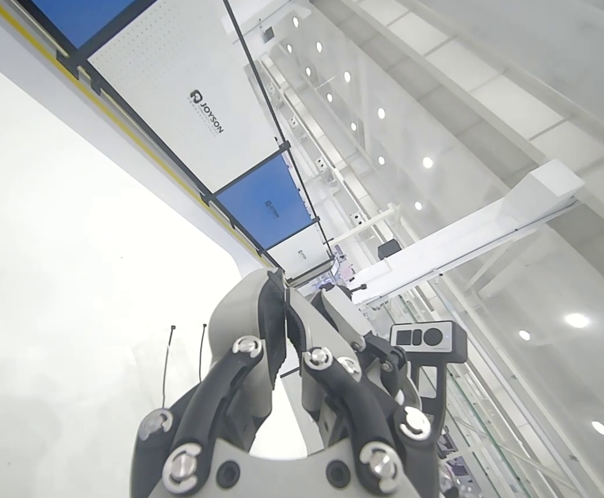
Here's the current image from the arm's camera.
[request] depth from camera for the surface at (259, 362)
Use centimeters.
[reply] Close to 8.2cm.
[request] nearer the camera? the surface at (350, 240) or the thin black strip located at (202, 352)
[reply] The thin black strip located at (202, 352), by the look of it.
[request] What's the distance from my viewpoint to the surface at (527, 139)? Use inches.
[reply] The camera is 116.2in from the surface at (527, 139).
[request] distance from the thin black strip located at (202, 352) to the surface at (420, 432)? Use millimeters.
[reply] About 392mm.
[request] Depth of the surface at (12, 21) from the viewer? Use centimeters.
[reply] About 145.3cm.
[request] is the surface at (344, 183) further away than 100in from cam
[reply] Yes
